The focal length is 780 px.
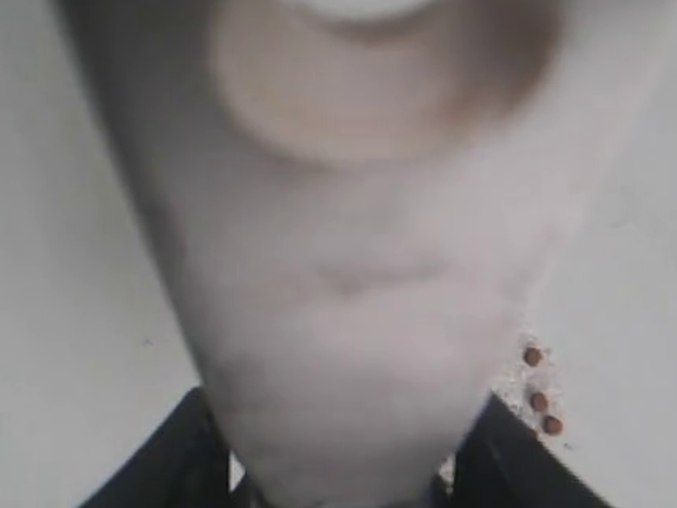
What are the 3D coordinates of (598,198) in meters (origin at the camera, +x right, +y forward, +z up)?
(0.129, 0.389, 0.028)

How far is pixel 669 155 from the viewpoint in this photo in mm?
406

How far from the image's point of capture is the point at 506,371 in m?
0.344

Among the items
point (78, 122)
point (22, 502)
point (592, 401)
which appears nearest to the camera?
point (22, 502)

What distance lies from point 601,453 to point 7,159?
30.4 cm

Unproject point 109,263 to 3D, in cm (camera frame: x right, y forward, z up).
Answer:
(-10.4, 35.7, -0.4)

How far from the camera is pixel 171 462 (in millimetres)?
92

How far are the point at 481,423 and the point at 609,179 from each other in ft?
1.048

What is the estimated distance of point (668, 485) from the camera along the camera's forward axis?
32.5 cm

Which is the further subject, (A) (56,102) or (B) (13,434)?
(A) (56,102)

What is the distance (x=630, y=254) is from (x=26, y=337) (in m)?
0.279

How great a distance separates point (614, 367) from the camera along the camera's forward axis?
0.348m

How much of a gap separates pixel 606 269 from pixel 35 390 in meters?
0.261

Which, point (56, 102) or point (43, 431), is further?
point (56, 102)

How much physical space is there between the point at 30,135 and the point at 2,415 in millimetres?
142

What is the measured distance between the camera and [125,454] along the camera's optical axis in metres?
0.318

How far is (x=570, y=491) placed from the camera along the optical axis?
88 millimetres

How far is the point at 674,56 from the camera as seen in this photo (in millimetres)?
440

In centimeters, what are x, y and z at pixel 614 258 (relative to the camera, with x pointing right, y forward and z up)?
(13.2, 37.5, -0.2)

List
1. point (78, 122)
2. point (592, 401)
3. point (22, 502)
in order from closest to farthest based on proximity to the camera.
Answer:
point (22, 502)
point (592, 401)
point (78, 122)

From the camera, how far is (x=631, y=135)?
1.341 ft

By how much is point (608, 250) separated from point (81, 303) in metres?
0.246

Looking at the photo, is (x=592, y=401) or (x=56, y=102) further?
(x=56, y=102)
